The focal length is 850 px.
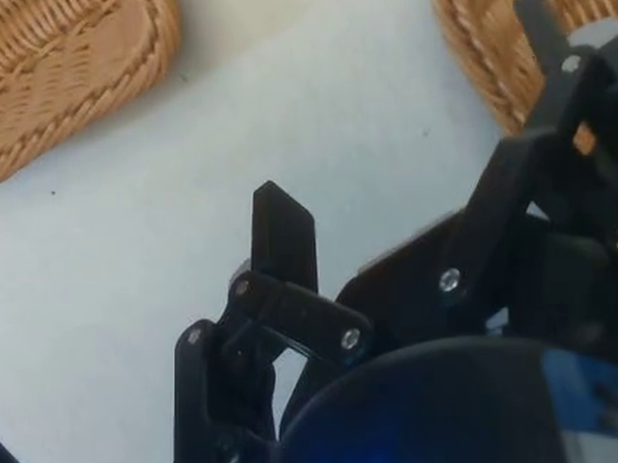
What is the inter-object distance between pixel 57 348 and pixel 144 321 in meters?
0.070

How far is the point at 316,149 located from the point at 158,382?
0.205 m

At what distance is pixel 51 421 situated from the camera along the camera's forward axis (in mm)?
594

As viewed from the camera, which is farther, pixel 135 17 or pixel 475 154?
pixel 475 154

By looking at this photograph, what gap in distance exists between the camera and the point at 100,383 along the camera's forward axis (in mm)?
565

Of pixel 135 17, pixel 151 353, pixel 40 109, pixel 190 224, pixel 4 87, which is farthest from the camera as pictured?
pixel 151 353

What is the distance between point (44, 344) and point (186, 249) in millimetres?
134

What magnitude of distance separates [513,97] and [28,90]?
238 mm

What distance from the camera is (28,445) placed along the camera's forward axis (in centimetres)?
61.2

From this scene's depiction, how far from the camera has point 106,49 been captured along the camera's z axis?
0.399m

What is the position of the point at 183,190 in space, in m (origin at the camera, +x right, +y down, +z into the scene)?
(-0.069, -0.023, 0.471)

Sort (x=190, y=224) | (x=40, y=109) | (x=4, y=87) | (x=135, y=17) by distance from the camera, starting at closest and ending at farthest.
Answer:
(x=135, y=17) → (x=40, y=109) → (x=4, y=87) → (x=190, y=224)

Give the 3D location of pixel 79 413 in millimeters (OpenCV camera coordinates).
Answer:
(-156, 124, 584)

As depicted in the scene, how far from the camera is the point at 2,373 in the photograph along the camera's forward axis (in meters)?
0.578

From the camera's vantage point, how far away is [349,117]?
16.90 inches

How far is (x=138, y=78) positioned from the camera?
36.5 cm

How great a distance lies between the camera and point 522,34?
1.181 ft

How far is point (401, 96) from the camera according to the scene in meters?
0.417

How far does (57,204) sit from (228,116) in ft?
0.407

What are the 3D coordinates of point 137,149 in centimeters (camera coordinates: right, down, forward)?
(-9.3, -4.4, 46.3)

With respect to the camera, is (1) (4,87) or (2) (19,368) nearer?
(1) (4,87)

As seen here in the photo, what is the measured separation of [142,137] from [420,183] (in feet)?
0.491

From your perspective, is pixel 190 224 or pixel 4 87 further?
pixel 190 224
